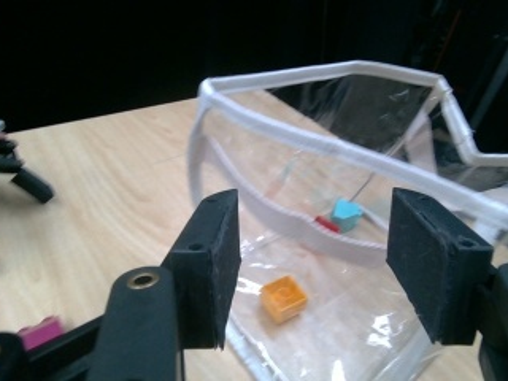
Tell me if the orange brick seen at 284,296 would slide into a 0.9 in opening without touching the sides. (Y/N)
N
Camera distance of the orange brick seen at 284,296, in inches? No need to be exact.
About 13 in from the camera.
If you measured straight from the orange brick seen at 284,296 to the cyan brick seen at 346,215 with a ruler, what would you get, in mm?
Somewhere around 135 mm.
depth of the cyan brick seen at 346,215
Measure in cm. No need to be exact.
Approximately 41 cm.
